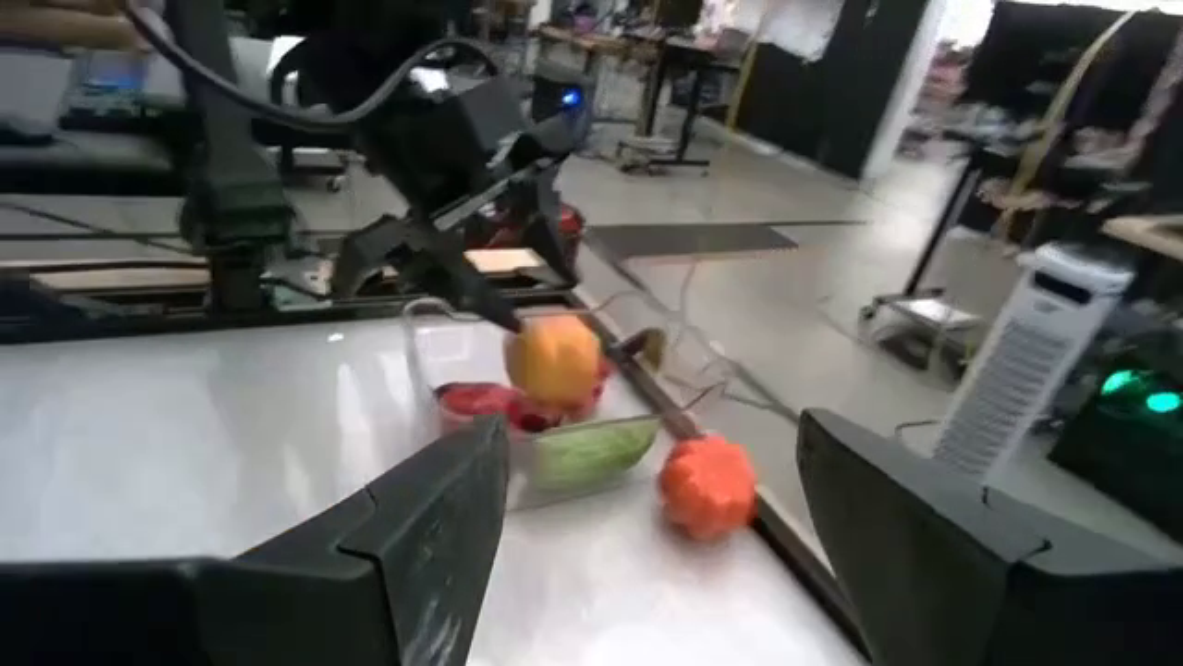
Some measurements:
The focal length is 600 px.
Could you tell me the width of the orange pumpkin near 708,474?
74 mm

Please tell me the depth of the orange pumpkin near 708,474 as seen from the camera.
465 mm

